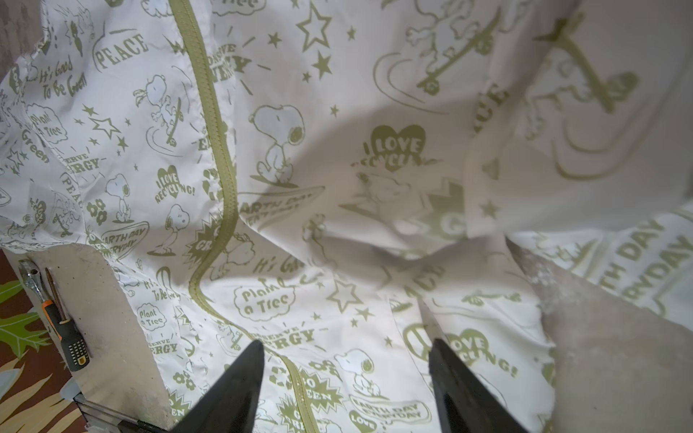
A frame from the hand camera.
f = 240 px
Query: How far ahead along the tool axis is the cloth at pixel x=297, y=160 from the TCP? Give it in cm. Leave out the unit.
Result: 11.0
Query: The zipper at pixel x=225, y=176 is the target. How far do I shift sideways and vertically to align? Give it in cm.
Result: 11.2 to the left, then 1.8 up
Query: Shift the hand to face the cloth at pixel x=297, y=160: how much over and up or down? Give it in cm.
Result: 3.6 to the left, then 4.3 up
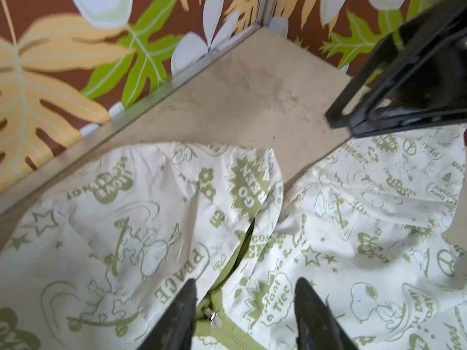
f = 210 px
Query: How far ahead along the tool axis is the cloth at pixel x=141, y=224 from the TCP? Give it in cm. Leave out the unit.
Result: 9.4
